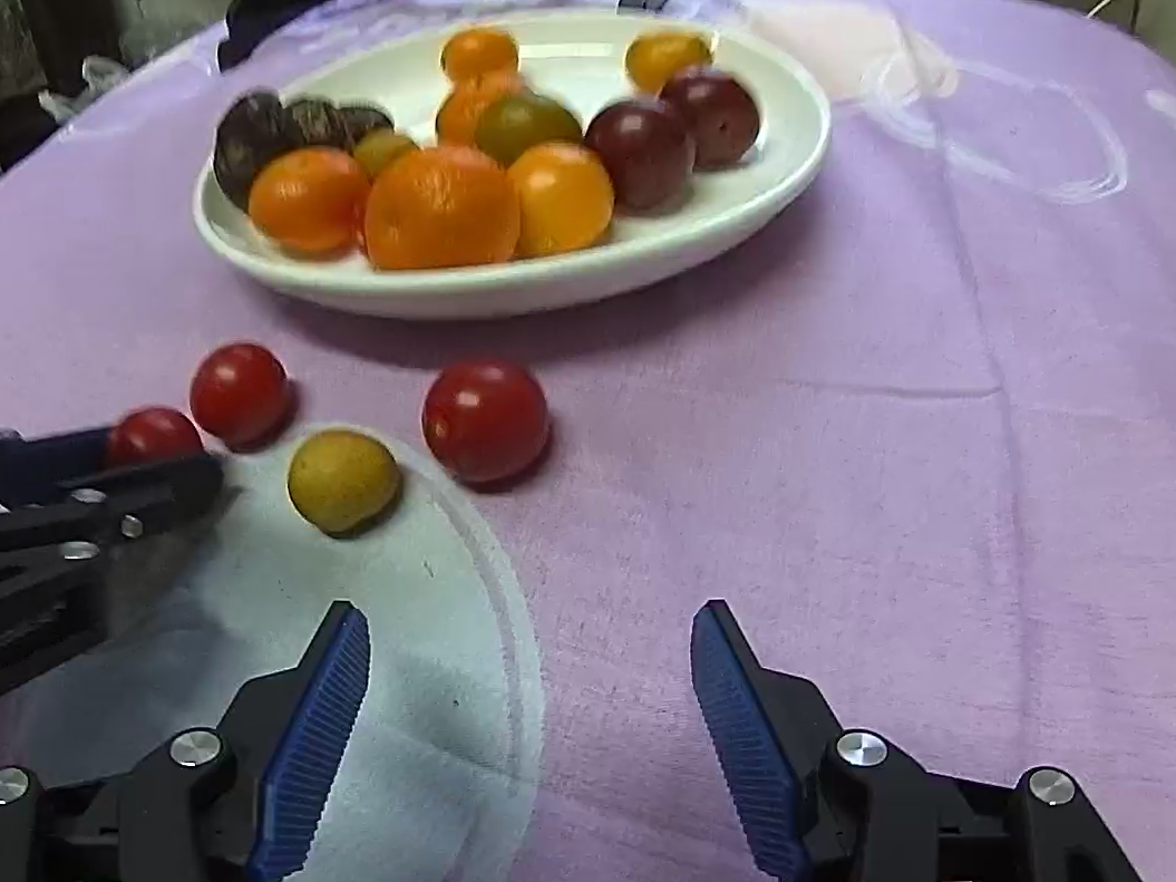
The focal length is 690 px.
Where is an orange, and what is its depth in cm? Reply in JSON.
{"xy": [445, 206], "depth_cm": 17.6}
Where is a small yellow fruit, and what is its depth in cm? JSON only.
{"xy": [346, 478], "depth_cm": 16.4}
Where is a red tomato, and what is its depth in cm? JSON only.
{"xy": [487, 423], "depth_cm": 16.1}
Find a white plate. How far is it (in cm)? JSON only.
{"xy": [574, 50], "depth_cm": 32.3}
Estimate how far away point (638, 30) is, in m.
0.310
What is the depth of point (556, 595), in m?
0.156
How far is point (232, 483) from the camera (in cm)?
19.0
